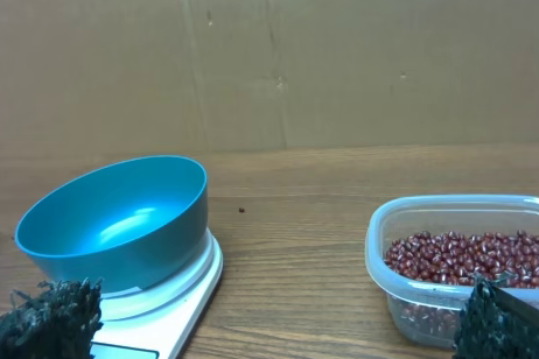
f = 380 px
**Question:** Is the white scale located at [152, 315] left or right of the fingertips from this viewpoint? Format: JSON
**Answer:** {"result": "left"}

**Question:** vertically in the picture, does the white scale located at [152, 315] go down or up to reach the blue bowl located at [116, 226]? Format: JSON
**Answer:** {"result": "up"}

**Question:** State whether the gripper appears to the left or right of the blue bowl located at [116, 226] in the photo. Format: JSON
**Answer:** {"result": "right"}

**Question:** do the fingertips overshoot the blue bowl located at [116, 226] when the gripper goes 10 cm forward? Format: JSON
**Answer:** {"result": false}

